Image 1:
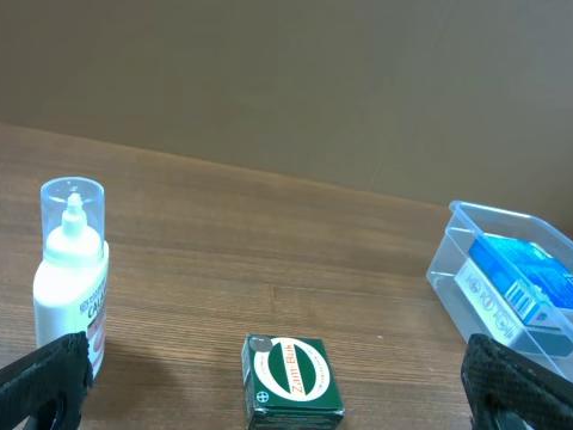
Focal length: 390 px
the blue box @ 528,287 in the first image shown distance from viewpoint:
35.1 cm.
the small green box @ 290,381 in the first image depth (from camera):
26.1 cm.
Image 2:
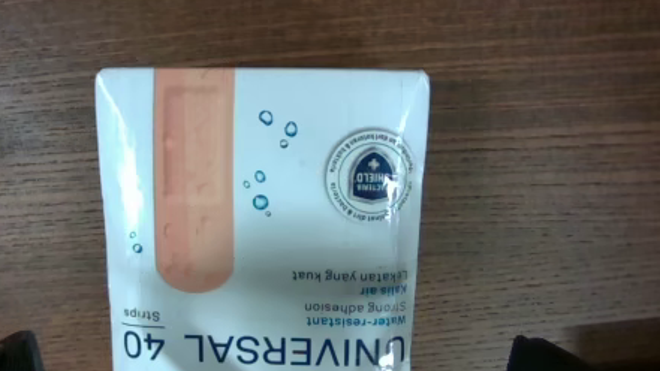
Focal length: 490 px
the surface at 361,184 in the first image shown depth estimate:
65.6 cm.
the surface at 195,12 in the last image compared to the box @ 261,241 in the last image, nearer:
The box @ 261,241 in the last image.
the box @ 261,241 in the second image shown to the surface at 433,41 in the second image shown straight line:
8.6 cm.
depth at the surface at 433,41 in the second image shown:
15.6 cm.
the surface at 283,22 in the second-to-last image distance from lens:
51.7 cm.
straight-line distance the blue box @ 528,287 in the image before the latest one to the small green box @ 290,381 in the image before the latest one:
23.8 cm.
